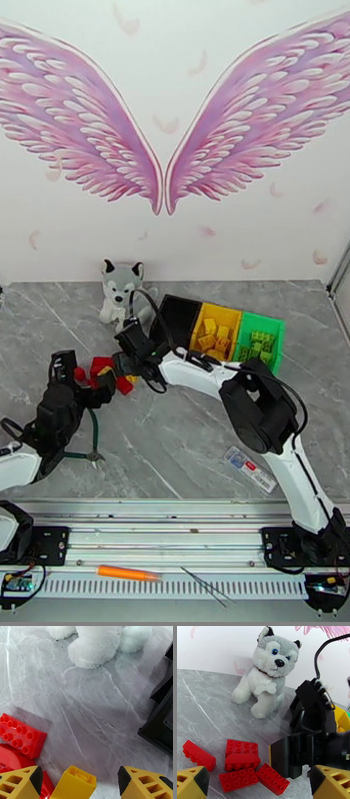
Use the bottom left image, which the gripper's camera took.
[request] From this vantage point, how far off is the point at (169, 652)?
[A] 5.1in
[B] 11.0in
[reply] [A] 5.1in
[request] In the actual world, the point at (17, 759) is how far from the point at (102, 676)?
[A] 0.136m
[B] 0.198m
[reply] [A] 0.136m
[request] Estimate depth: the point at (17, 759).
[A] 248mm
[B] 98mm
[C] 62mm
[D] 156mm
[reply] [B] 98mm
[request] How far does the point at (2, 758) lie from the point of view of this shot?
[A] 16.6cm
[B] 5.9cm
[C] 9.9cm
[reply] [C] 9.9cm
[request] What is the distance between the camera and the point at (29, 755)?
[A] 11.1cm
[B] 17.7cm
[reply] [A] 11.1cm
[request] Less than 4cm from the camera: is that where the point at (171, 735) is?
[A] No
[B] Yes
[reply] [A] No
